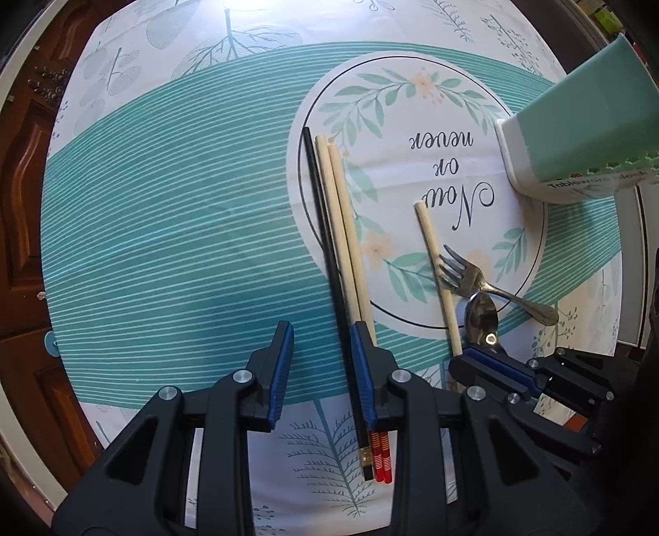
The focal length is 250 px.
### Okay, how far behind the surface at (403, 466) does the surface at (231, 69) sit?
8.2 cm

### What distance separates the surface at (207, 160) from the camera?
12.4 cm

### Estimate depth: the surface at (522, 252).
13.5 cm

